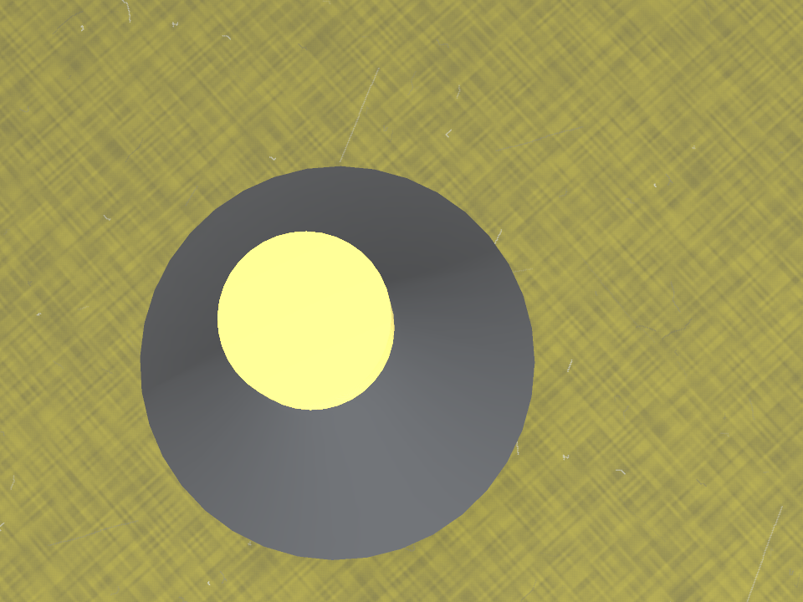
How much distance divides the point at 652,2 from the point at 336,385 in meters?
0.368

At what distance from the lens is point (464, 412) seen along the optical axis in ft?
1.040

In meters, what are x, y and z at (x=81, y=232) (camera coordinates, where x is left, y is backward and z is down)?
(0.122, -0.586, -0.026)

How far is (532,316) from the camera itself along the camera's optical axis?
1.894 feet

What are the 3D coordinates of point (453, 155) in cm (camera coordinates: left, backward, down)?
(-2.0, -58.6, -5.5)

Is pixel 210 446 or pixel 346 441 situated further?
pixel 210 446

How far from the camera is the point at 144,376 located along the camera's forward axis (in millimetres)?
342

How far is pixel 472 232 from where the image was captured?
0.341 meters

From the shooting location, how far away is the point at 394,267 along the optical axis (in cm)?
30.0

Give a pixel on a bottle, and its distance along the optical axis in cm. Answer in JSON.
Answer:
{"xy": [337, 363], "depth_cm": 26.4}

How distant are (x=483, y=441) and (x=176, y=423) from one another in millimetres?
65

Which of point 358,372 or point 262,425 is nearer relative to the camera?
point 358,372

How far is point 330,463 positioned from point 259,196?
68 millimetres

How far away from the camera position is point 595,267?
1.899ft

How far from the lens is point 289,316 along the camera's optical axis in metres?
0.266

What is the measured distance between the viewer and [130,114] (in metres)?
0.592

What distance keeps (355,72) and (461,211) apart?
10.10 inches

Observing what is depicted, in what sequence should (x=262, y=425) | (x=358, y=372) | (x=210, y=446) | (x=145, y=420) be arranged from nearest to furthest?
(x=358, y=372)
(x=262, y=425)
(x=210, y=446)
(x=145, y=420)
